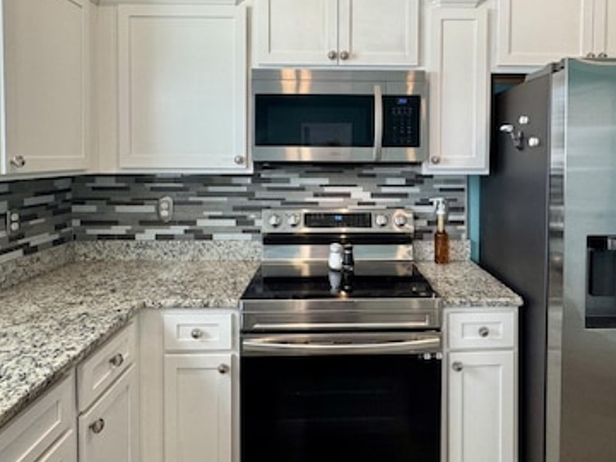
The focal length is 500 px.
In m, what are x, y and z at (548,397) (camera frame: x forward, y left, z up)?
(1.75, -0.84, -0.57)

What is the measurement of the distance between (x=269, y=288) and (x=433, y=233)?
0.92 meters

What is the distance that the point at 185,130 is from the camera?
2206mm

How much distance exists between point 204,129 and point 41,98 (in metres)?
0.64

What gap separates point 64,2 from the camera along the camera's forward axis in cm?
185

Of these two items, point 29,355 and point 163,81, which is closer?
point 29,355

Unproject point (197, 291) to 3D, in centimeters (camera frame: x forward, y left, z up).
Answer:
(202, 42, -22)

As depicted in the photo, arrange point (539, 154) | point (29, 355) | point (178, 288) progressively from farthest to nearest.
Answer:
point (178, 288)
point (539, 154)
point (29, 355)

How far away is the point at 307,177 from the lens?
2476mm

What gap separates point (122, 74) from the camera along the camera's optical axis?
216 centimetres

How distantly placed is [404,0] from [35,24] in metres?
1.42

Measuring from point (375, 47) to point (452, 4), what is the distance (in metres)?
0.39

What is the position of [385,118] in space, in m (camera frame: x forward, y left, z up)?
(2.09, -0.34, 0.49)

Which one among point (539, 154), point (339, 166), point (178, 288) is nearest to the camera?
point (539, 154)

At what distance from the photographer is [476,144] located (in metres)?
2.14

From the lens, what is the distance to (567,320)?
1640mm

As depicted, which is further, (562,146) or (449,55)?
(449,55)

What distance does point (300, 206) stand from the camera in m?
2.50

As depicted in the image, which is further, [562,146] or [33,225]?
[33,225]

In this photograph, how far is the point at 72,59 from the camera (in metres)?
1.95

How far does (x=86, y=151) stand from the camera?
2119 millimetres

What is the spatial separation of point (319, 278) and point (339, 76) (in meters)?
0.90

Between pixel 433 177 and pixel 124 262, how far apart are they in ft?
5.23
